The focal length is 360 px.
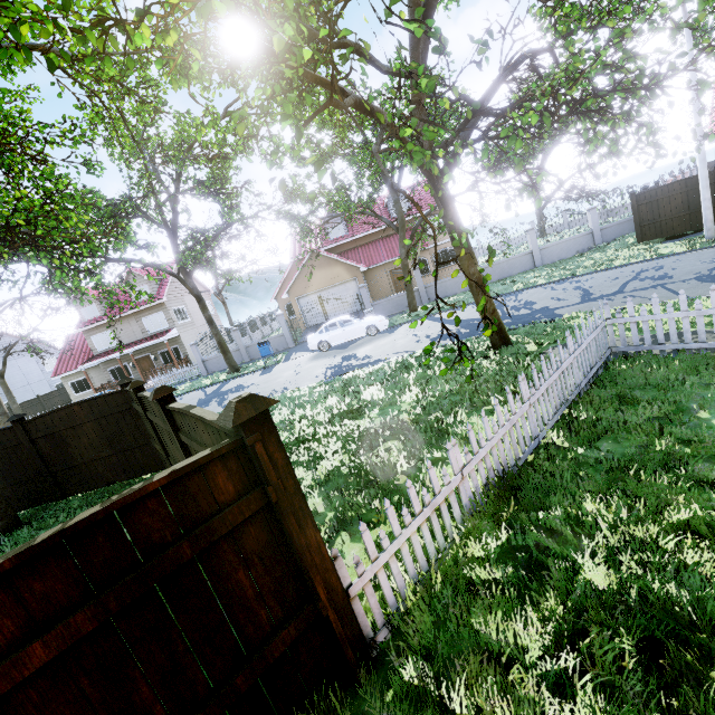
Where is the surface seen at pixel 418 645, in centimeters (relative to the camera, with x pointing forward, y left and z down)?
(287, -49, 231)

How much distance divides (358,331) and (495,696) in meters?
17.1

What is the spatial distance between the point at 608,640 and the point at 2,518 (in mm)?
12112

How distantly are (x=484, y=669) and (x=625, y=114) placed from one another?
295 inches

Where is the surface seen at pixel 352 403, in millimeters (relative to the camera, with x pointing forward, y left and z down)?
(9766, 137, 1266)

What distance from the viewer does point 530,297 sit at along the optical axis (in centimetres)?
1553

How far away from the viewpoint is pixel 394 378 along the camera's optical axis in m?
10.0

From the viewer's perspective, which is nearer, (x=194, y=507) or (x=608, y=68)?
(x=194, y=507)

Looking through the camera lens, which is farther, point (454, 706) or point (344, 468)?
point (344, 468)

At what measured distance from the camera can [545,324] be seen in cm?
1084

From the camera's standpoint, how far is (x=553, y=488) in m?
4.02

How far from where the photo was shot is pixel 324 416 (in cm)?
940

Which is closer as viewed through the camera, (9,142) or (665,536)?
(665,536)

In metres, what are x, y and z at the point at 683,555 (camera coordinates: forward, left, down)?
(2.91, -2.65, 1.61)

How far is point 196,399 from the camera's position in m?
18.6

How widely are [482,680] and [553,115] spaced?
8.19 metres

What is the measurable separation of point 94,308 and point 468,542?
35459 millimetres

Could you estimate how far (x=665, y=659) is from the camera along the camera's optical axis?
8.02 ft

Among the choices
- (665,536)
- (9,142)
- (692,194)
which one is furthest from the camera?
(692,194)

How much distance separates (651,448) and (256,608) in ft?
15.1

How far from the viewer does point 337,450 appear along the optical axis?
723 cm

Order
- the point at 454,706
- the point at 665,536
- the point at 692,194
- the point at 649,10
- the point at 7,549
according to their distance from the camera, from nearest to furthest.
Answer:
the point at 454,706, the point at 665,536, the point at 649,10, the point at 7,549, the point at 692,194

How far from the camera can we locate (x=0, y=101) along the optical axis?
531 centimetres
